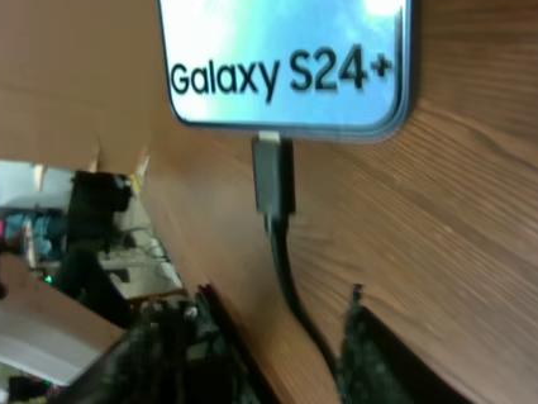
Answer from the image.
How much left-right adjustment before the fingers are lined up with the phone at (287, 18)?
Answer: Right by 4 millimeters
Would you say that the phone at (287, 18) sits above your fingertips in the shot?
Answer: Yes
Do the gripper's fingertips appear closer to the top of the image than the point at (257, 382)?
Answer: Yes
